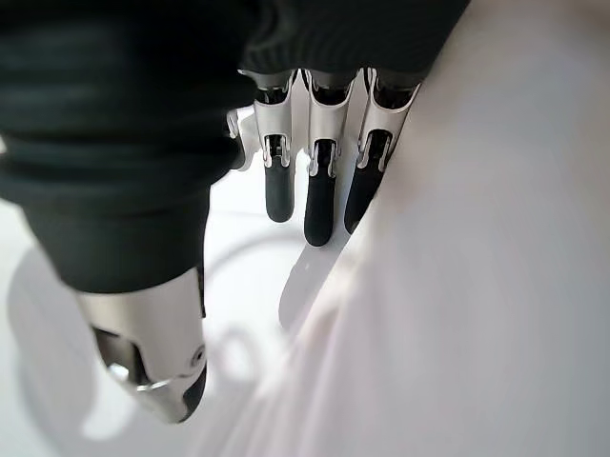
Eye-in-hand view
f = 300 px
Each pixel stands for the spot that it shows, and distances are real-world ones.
The segment joining the spot at (x=373, y=27) and the spot at (x=159, y=172) has a length of 51 millimetres.
The spot at (x=373, y=27) lies at roughly 61 millimetres from the camera.
The range from the camera to the spot at (x=175, y=210) is 57 millimetres.
Ranking the spot at (x=159, y=172) and the spot at (x=168, y=379) by depth, the farther comes out as the spot at (x=168, y=379).
